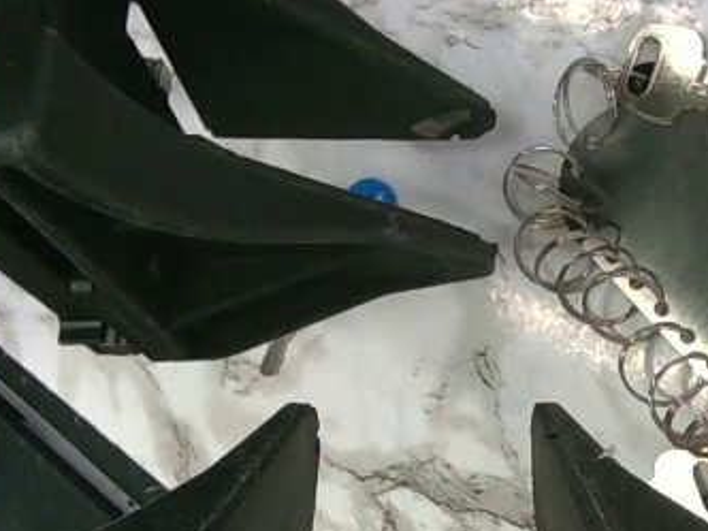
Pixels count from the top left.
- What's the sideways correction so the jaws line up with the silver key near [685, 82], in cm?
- right 7cm
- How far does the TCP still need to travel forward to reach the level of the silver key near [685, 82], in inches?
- 4in
